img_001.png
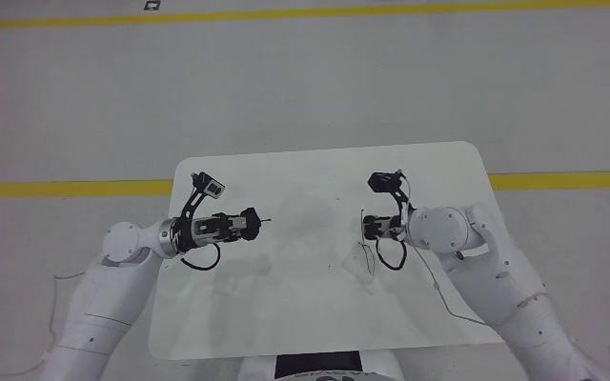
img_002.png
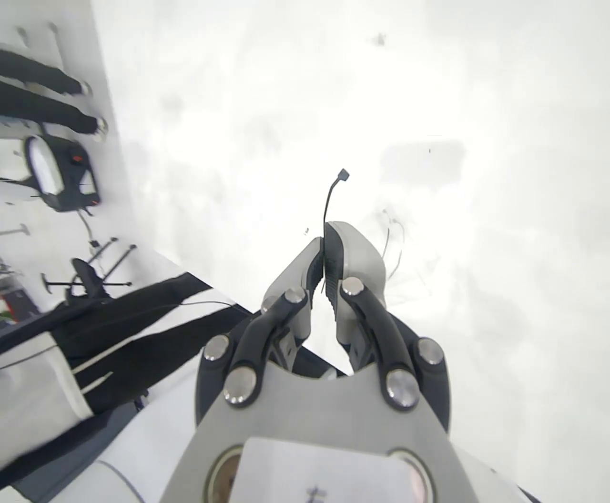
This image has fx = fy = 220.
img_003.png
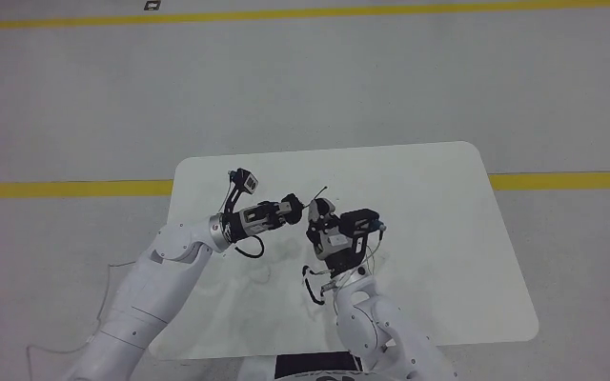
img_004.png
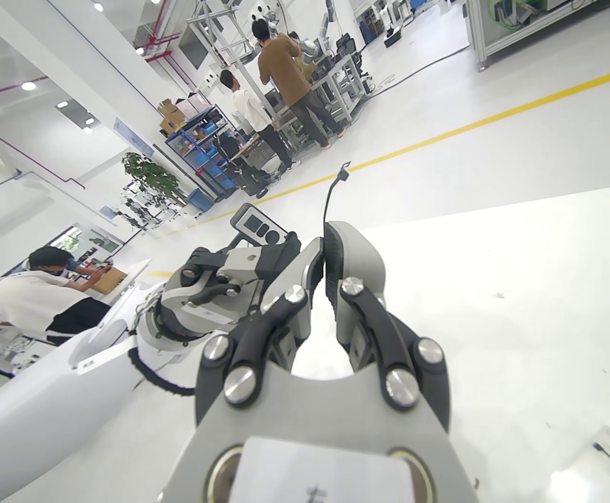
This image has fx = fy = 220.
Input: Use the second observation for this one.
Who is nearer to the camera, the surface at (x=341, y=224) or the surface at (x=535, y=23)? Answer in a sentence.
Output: Between the surface at (x=535, y=23) and the surface at (x=341, y=224), the nearer to the camera turns out to be the surface at (x=341, y=224).
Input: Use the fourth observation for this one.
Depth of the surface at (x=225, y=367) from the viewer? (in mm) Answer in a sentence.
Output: From where the picture was taken, the surface at (x=225, y=367) is about 65 mm away.
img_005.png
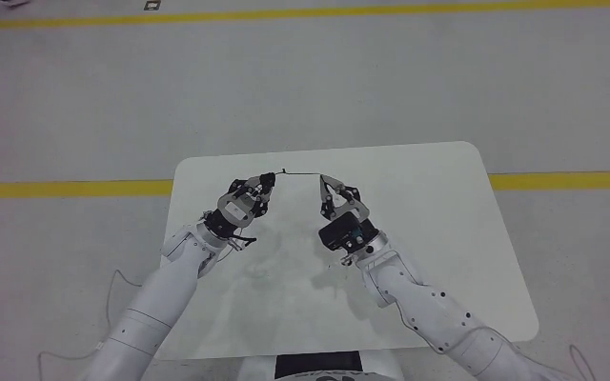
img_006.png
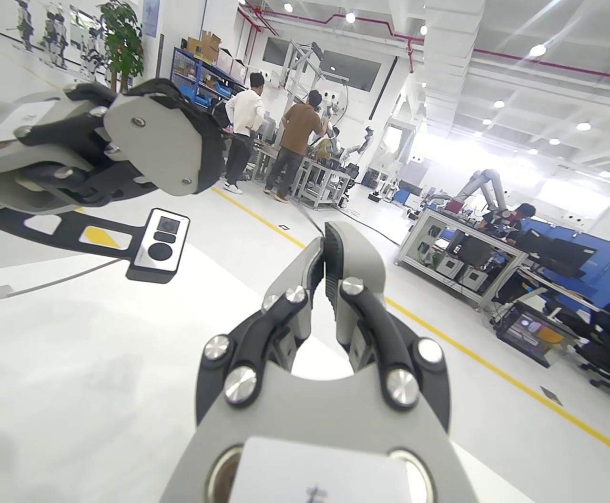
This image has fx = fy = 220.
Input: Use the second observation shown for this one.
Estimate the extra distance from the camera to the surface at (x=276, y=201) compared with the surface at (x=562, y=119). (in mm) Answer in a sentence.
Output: The distance from the camera to the surface at (x=276, y=201) exceeds that to the surface at (x=562, y=119) by 145 mm.
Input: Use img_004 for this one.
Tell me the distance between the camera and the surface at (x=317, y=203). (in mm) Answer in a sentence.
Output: The depth at the surface at (x=317, y=203) is 2312 mm.
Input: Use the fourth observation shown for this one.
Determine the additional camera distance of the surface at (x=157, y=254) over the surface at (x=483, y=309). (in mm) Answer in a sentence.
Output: Relative to the camera, the surface at (x=157, y=254) is deeper than the surface at (x=483, y=309) by 4238 mm.
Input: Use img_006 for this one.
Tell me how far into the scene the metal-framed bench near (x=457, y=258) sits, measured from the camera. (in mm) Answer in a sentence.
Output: Measured from the camera, the metal-framed bench near (x=457, y=258) is 2875 mm away.
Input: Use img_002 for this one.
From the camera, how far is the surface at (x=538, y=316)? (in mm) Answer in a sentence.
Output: Relative to the camera, the surface at (x=538, y=316) sits at a depth of 190 mm.
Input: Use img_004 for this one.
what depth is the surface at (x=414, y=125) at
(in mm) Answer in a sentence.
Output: From the lens, the surface at (x=414, y=125) is about 2290 mm away.
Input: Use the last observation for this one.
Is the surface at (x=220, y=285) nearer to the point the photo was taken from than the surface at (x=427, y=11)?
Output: yes
